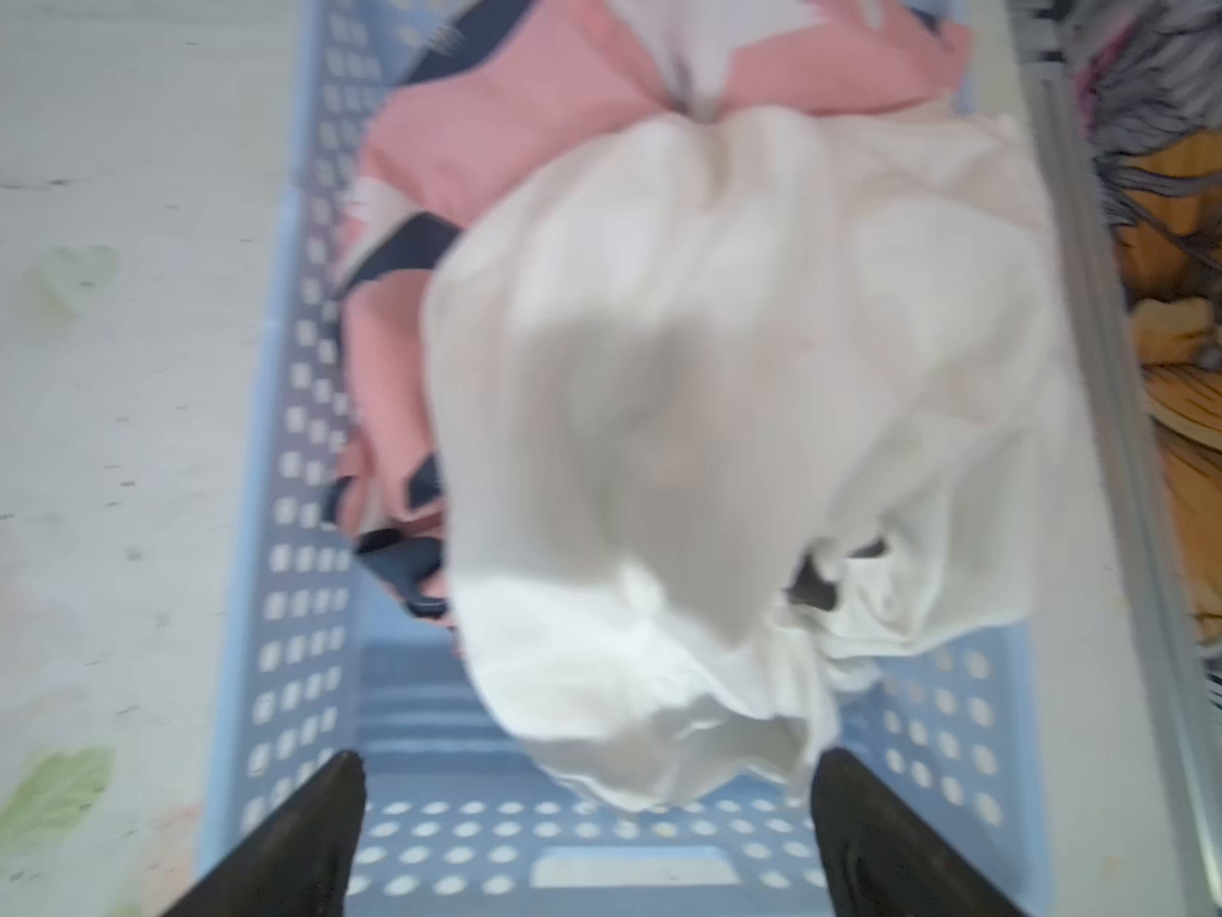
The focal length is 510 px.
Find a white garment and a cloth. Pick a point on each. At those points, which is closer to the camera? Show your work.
White garment: at (745, 326), depth ≈ 14.0 cm
Cloth: at (541, 74), depth ≈ 18.2 cm
Depths: 14.0 < 18.2
Closer: white garment
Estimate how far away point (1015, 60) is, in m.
0.306
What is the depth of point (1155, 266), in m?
0.328
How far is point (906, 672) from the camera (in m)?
0.218
